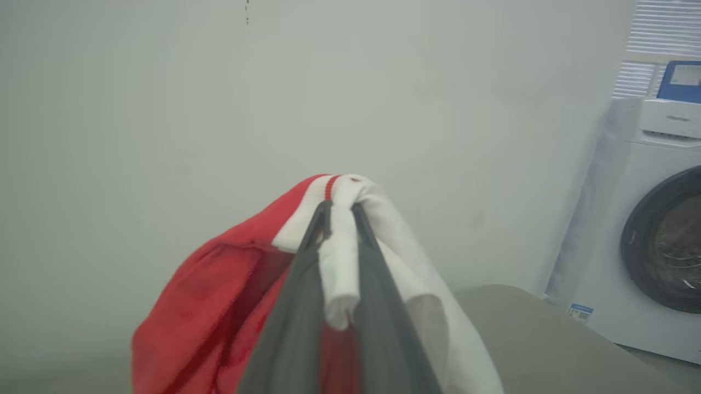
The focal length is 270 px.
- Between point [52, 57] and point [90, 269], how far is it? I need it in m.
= 0.329
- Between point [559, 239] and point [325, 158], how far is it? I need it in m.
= 0.897
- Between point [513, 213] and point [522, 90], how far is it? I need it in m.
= 0.355
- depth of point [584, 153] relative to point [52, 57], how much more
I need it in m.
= 0.401
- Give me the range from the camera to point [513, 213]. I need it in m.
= 0.801
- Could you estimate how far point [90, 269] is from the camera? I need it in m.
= 0.430
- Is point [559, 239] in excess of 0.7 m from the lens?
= Yes.
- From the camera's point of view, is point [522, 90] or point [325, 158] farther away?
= point [522, 90]
